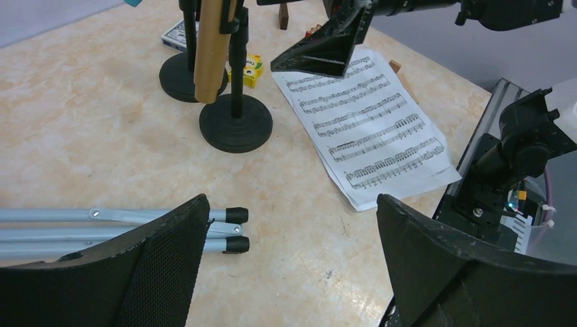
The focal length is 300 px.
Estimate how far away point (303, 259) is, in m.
0.368
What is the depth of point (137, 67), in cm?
50.3
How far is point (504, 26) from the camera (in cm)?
28.1
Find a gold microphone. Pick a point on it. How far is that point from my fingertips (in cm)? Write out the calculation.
Where the fingertips would meet: at (293, 201), depth ≈ 14.9 cm
Gold microphone: at (213, 41), depth ≈ 29.1 cm
Forward = object depth − fingertip depth = 29.1 − 14.9 = 14.2 cm
Right of the fingertips ≈ -8.0 cm
Down from the fingertips ≈ -14.1 cm
Total distance = √(forward² + right² + down²) = √(14.2² + (-8.0)² + (-14.1)²) = 21.6 cm
